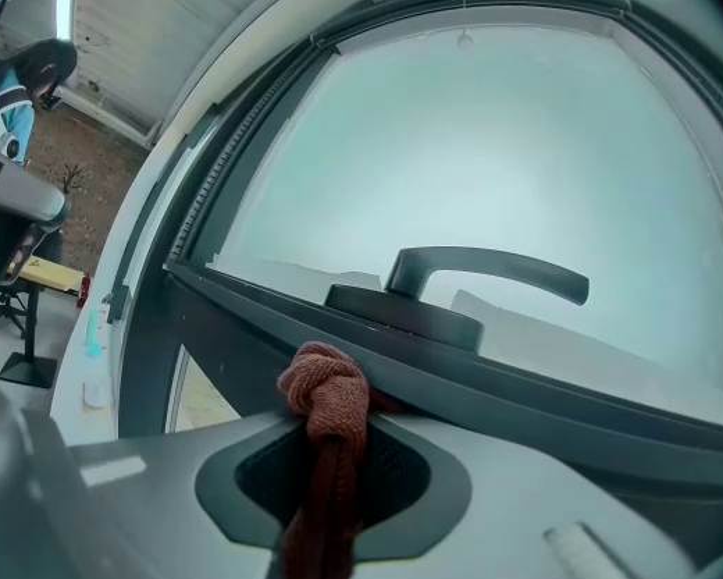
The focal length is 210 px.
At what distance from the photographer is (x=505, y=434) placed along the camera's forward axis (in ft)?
0.213

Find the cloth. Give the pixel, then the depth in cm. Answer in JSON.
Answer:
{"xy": [326, 390], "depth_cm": 8.2}

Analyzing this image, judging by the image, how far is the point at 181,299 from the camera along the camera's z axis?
243mm

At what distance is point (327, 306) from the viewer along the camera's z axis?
0.160 meters

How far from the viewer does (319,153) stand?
312 mm

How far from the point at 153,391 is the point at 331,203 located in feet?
1.747

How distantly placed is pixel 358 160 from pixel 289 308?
0.226m

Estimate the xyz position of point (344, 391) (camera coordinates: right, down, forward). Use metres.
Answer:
(-0.007, 0.043, 0.082)

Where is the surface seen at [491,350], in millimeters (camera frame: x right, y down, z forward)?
(96, 43, 140)

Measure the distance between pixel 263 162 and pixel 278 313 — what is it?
43.3 cm

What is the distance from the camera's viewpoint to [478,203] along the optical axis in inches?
6.98

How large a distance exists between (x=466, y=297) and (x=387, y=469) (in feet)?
0.440

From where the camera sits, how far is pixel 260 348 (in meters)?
0.142

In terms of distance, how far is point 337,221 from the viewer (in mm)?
243

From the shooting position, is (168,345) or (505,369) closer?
(505,369)

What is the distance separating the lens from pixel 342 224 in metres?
0.238

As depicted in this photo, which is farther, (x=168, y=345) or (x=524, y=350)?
(x=168, y=345)

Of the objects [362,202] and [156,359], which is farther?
[156,359]
